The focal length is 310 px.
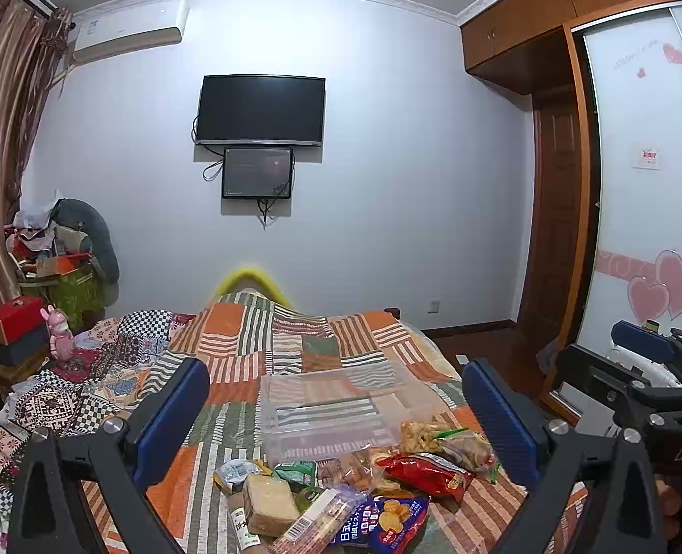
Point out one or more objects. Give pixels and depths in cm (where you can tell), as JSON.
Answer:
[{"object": "long clear-wrapped biscuit sleeve", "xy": [314, 529]}, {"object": "red crinkled chip bag", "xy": [429, 472], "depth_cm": 30.0}, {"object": "clear rectangular plastic bin", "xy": [337, 409]}, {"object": "patchwork striped quilt", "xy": [287, 345], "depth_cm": 84.0}, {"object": "pale wrapped bread block", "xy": [270, 504], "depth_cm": 25.8}, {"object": "blue cracker packet", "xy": [387, 521], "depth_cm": 22.6}]

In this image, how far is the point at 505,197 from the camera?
207.4 centimetres

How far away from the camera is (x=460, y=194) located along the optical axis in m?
1.976

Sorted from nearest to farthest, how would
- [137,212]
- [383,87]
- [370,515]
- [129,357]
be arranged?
[370,515]
[129,357]
[137,212]
[383,87]

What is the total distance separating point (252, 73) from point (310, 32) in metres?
0.504

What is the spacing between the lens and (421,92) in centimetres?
174.1

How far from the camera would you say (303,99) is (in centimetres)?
153.9

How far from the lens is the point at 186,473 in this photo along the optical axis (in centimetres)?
33.2

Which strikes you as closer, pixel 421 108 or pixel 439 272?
pixel 421 108

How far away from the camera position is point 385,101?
1.705 m

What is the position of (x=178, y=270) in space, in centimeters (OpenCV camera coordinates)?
(-97.0, -3.7, 165.4)

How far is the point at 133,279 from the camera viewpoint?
1584 mm

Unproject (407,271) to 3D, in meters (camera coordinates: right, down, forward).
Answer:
(0.448, -0.040, 2.016)

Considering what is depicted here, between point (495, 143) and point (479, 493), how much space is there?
2.333 meters

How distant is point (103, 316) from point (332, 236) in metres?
1.627

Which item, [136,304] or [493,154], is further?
[493,154]

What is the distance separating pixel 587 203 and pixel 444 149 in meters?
1.088

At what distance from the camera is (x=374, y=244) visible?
1.913m
